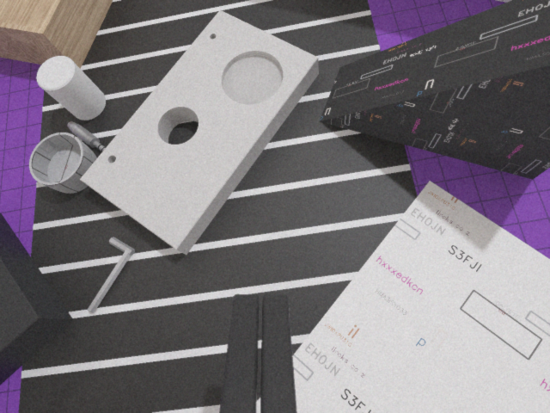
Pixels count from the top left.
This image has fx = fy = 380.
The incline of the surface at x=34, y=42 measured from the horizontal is 90 degrees.
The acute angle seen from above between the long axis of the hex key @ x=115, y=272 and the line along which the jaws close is 61 degrees.
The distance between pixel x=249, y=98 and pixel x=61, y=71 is 4.6 in.
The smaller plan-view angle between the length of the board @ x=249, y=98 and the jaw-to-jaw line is 56 degrees.
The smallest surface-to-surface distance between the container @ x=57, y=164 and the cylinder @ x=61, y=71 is 0.7 in.
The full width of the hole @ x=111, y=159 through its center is 0.2 in.
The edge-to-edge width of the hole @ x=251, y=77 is 1.6 in.
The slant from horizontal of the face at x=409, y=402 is 0 degrees.
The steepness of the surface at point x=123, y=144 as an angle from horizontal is 0 degrees.
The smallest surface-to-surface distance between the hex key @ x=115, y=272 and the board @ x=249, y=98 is 0.6 in.
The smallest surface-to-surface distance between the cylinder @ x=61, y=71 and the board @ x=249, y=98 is 1.4 in.
